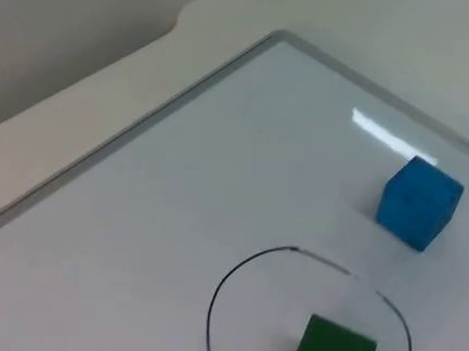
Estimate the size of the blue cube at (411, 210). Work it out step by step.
Physical span: about 6.9 cm
Edge pixels: (394, 234), (441, 171)
Apparent span = sqrt((441 - 394)^2 + (234 - 171)^2) = 79 px
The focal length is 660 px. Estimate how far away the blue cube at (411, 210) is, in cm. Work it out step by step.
Depth = focal length * physical span / apparent span = 660 * 6.9 / 79 = 57.6 cm
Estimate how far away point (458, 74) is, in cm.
76.0
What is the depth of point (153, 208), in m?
0.577
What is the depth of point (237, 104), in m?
0.679
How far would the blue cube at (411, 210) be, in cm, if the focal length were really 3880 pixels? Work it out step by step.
Depth = focal length * physical span / apparent span = 3880 * 6.9 / 79 = 338.9 cm
